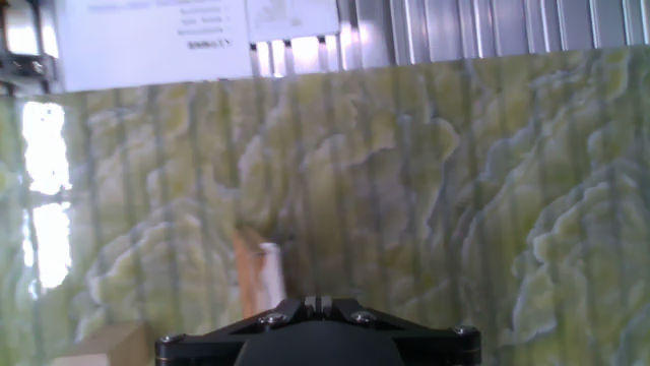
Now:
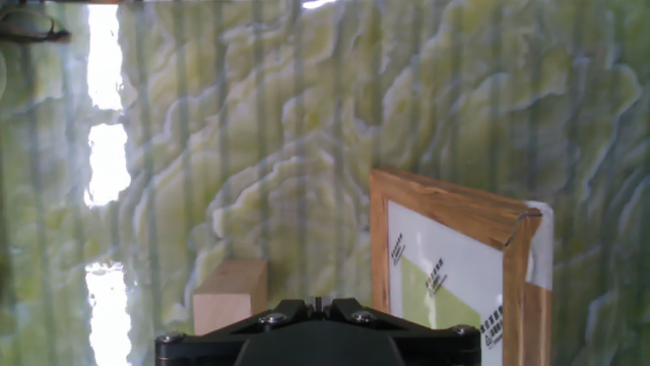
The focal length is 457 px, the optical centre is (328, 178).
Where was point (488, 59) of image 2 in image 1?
[325, 123]
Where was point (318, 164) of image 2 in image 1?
[185, 227]
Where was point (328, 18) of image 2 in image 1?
[181, 99]
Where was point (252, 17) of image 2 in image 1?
[113, 103]
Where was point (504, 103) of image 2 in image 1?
[344, 159]
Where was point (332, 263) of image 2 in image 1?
[206, 318]
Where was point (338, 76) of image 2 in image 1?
[196, 148]
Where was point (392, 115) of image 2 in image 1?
[247, 177]
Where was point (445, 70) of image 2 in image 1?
[290, 135]
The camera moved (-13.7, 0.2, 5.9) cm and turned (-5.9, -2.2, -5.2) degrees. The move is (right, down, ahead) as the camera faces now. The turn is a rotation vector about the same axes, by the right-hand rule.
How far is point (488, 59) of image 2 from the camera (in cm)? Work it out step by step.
Same point in image 1: (325, 123)
Lens distortion: small
Corrected for the turn = (325, 123) rotated by (5.9, 2.2, 5.2) degrees = (350, 75)
Disparity in x = 350 - 488 = -138 px
Pixels from centre = 350 - 328 = 22 px
Depth = (focal length × move right - pixels from centre × move ahead) / disparity = (457 × (-13.7) - 22 × 5.9) / (-138) = (-6260.9 - 129.8) / (-138) = -6390.7 / (-138) = 46.3 cm
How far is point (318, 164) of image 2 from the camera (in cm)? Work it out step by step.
Same point in image 1: (185, 227)
Lens distortion: small
Corrected for the turn = (185, 227) rotated by (5.9, 2.2, 5.2) degrees = (203, 167)
Disparity in x = 203 - 318 = -115 px
Pixels from centre = 203 - 328 = -125 px
Depth = (focal length × move right - pixels from centre × move ahead) / disparity = (457 × (-13.7) - (-125) × 5.9) / (-115) = (-6260.9 - (-737.5)) / (-115) = -5523.4 / (-115) = 48.0 cm
